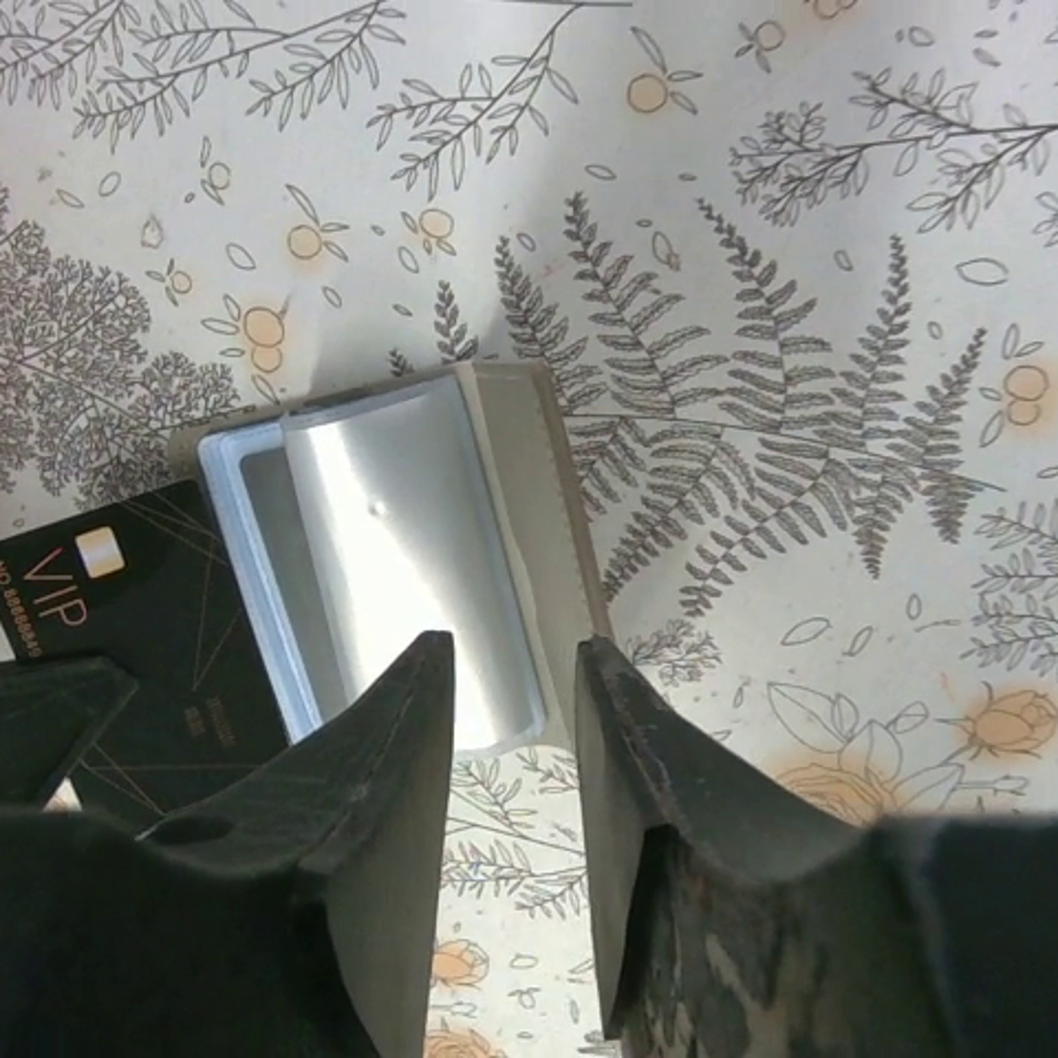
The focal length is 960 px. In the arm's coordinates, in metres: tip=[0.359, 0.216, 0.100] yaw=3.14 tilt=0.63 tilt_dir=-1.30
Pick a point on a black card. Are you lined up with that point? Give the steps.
Black card: pixel (109, 583)
Spot straight below the gripper: (591, 514)
Gap right in the image ~ -0.114 m
Gap up in the image ~ -0.014 m
Image right, in the arm's axes = (cos(yaw), sin(yaw)) = (cos(3.14), sin(3.14)) = (-1.000, 0.002)
Image up, in the arm's axes = (-sin(yaw), cos(yaw)) = (-0.002, -1.000)
Move = gap right * image right + gap up * image up = -0.114 * (-1.000, 0.002) + (-0.014) * (-0.002, -1.000) = (0.114, 0.014) m
Goal = tip + move = (0.359, 0.216) + (0.114, 0.014) = (0.473, 0.230) m
Length of the move = sqrt(0.114**2 + 0.014**2) = 0.115 m
Lined up (within 0.02 m)? 0.115 >= 0.02, so no
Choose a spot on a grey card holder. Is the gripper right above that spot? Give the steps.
Grey card holder: pixel (395, 494)
Spot straight below the gripper: (591, 514)
Gap right in the image ~ -0.041 m
Gap up in the image ~ 0.010 m
Image right, in the arm's axes = (cos(yaw), sin(yaw)) = (cos(3.14), sin(3.14)) = (-1.000, 0.002)
Image up, in the arm's axes = (-sin(yaw), cos(yaw)) = (-0.002, -1.000)
Move = gap right * image right + gap up * image up = -0.041 * (-1.000, 0.002) + 0.010 * (-0.002, -1.000) = (0.041, -0.010) m
Goal = tip + move = (0.359, 0.216) + (0.041, -0.010) = (0.400, 0.206) m
Length of the move = sqrt(0.041**2 + (-0.010)**2) = 0.042 m
Lined up (within 0.02 m)? 0.042 >= 0.02, so no
